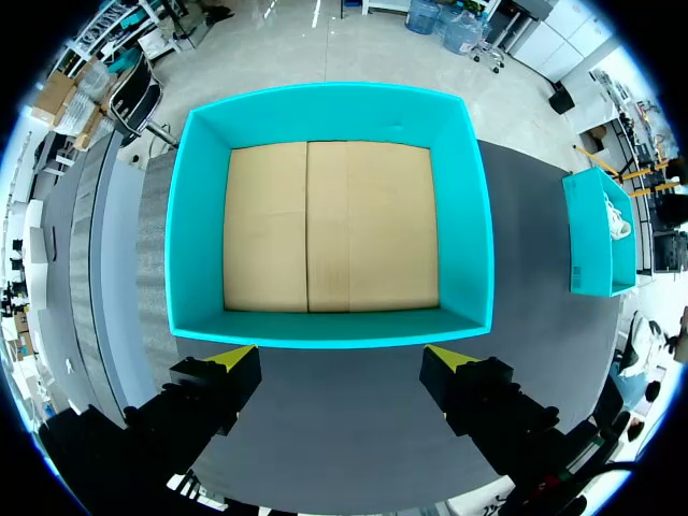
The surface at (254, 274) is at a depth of 13in.
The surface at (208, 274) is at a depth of 12in.
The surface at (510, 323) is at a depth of 14in.
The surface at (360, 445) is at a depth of 14in.
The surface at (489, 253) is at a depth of 8in.
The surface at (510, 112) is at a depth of 14in.
